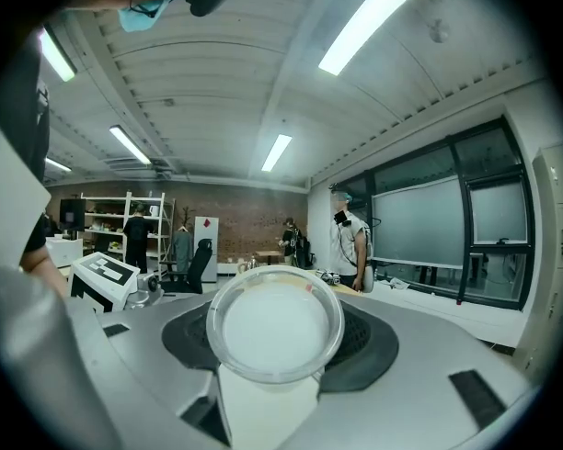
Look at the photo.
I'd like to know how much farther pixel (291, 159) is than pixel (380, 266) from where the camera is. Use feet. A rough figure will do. 2 feet
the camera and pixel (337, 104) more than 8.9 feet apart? nope
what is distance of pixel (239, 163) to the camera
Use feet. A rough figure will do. 10 feet
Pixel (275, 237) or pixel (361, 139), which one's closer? pixel (361, 139)
